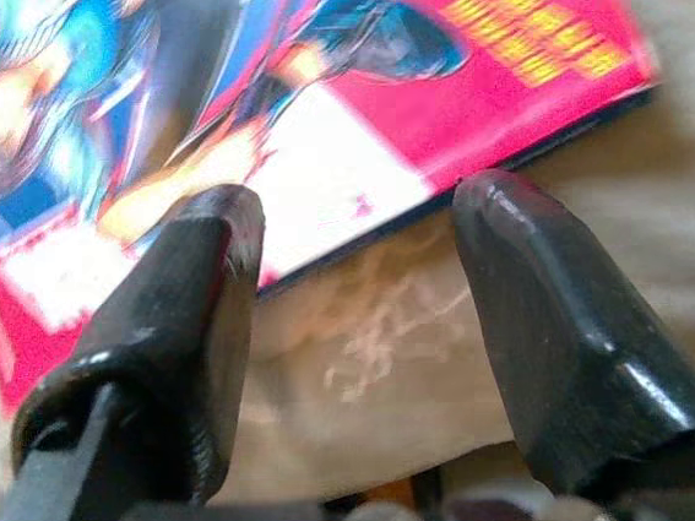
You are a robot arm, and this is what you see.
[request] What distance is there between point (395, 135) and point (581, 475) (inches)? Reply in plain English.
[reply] Going straight from point (395, 135) to point (581, 475) covers 3.4 inches.
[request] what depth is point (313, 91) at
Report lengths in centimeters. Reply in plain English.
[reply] The depth of point (313, 91) is 12.8 centimeters.
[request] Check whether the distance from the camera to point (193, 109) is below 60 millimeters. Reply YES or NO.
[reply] NO
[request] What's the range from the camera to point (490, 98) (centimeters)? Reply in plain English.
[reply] Point (490, 98) has a depth from the camera of 11.3 centimeters.
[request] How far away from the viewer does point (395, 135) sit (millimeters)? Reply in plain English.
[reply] From the lens, point (395, 135) is about 121 millimeters away.
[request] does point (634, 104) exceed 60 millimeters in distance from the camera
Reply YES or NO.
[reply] YES
